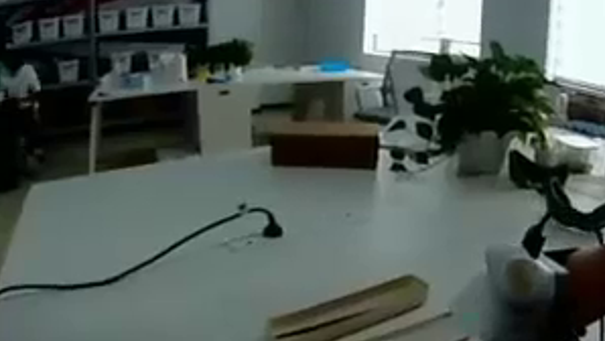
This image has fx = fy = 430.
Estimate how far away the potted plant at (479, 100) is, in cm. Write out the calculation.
Physical span ≈ 30.2 cm
Edges: (436, 57), (514, 134)
Span in pixels = √((514 − 436)² + (134 − 57)²) = 110 px
Distance from the camera = focal length × physical span ÷ span in pixels = 430 × 30.2 ÷ 110 = 118.1 cm
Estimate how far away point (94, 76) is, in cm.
471.3
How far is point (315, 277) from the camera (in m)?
0.660
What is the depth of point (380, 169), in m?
1.192
